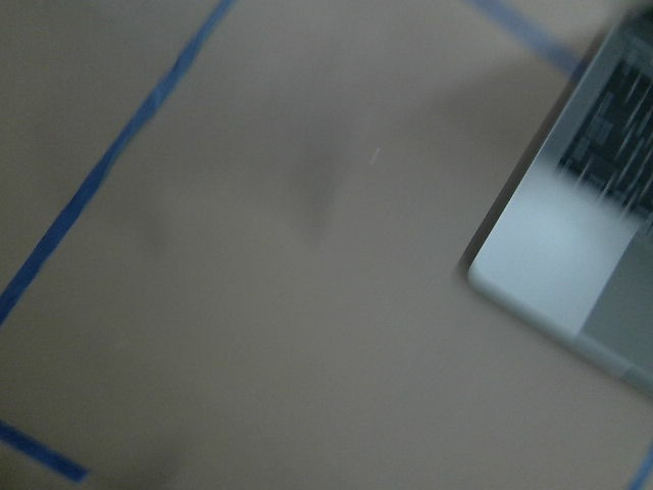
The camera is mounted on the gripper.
depth of the surface at (501, 386)
11.9 inches
What's the depth to the surface at (105, 52)?
11.0 inches
Tell me how far into the scene the surface at (602, 376) sits, measured from the camera.
12.2 inches
